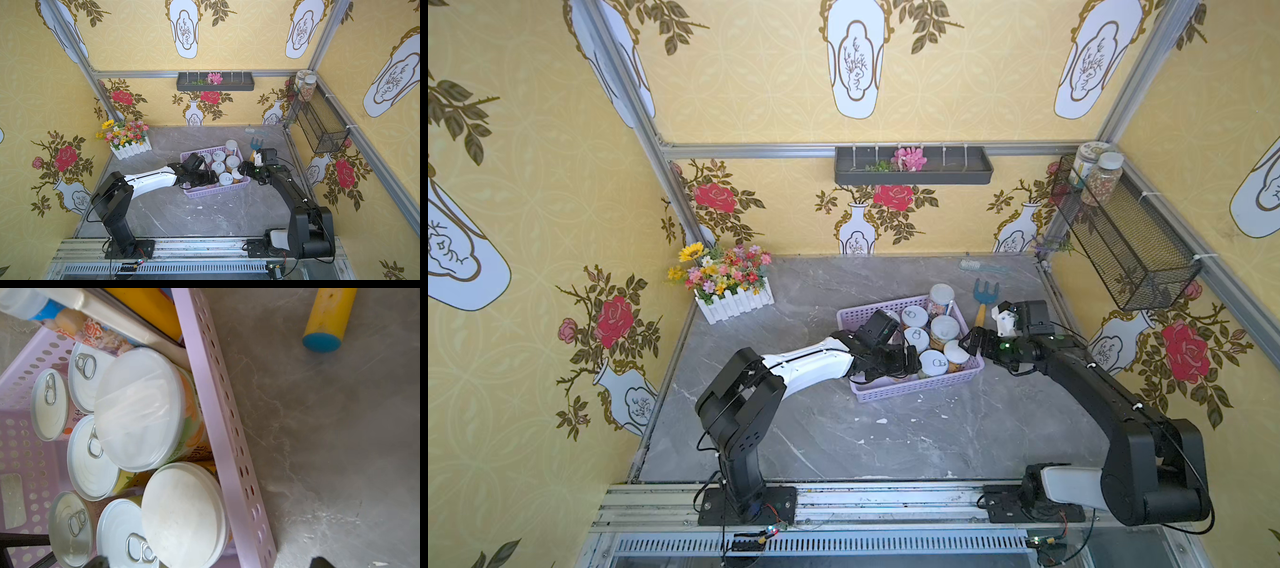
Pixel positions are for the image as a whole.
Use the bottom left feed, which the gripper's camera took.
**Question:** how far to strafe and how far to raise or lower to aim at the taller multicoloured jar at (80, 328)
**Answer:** left by 0.072 m; up by 0.091 m

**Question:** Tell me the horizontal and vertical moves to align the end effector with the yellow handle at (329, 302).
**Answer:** right by 0.085 m; up by 0.107 m

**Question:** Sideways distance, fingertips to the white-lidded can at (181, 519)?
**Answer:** left by 0.016 m

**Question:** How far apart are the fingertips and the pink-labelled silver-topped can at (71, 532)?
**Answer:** about 0.193 m

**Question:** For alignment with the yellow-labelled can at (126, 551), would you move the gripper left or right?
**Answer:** left

